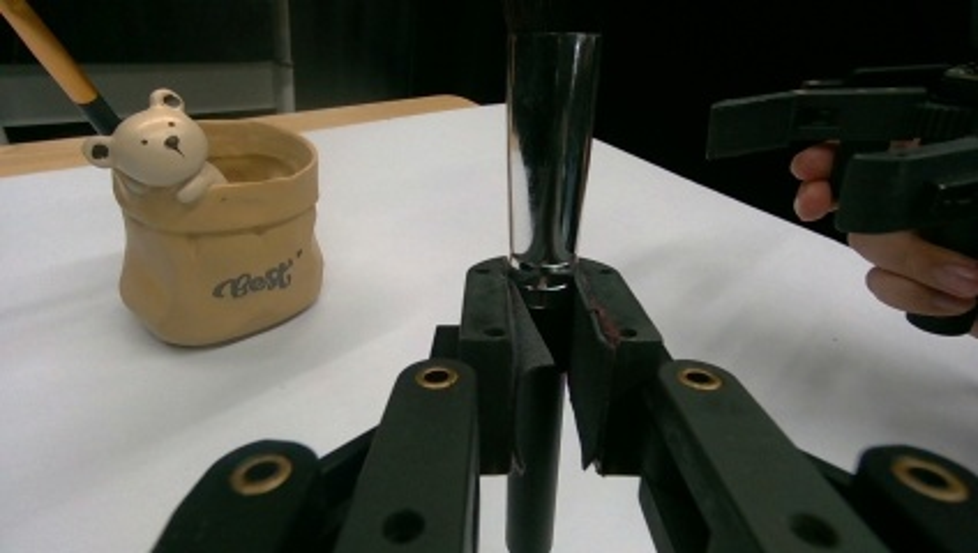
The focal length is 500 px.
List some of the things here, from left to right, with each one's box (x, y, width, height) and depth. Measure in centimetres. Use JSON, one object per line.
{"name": "wooden handle brush", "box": [0, 0, 120, 134], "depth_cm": 14.7}
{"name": "beige bear pot", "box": [113, 122, 210, 224], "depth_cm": 20.1}

